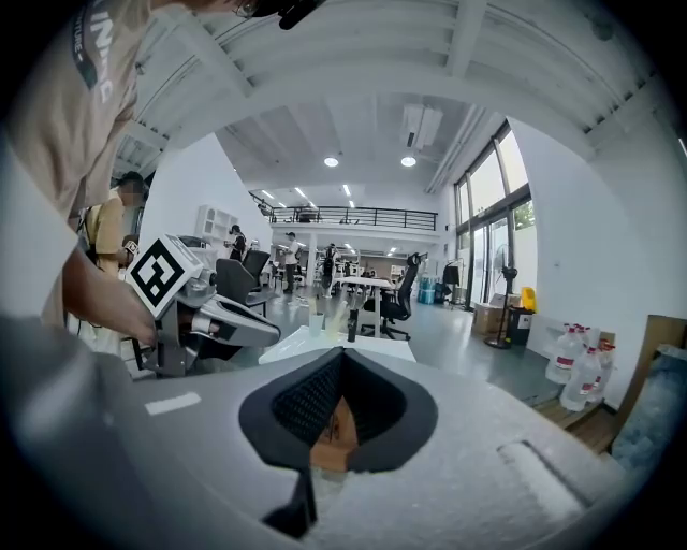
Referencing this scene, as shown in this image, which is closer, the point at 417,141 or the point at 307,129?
the point at 417,141

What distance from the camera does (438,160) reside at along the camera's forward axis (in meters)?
4.49

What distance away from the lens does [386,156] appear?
528.5 centimetres

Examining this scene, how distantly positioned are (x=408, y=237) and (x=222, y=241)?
236.27 inches

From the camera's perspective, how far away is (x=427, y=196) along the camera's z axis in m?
5.95

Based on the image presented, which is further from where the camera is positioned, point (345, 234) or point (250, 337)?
point (345, 234)

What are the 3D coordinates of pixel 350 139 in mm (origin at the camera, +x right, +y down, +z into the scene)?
(177, -4596, 4750)

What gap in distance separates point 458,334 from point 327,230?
5682 mm

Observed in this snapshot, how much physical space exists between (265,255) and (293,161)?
6262 mm

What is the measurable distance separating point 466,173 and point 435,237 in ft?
8.38

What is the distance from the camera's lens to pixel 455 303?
445.7cm

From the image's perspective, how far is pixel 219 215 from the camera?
9.970ft

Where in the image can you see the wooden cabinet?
(335, 431)

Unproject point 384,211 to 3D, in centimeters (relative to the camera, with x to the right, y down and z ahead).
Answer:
(162.9, -249.5, 640.9)

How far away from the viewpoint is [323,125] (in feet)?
13.96

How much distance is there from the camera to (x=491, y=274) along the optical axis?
3.10 metres

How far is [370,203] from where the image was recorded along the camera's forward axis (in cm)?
658.3

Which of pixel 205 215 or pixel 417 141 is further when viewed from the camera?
pixel 417 141
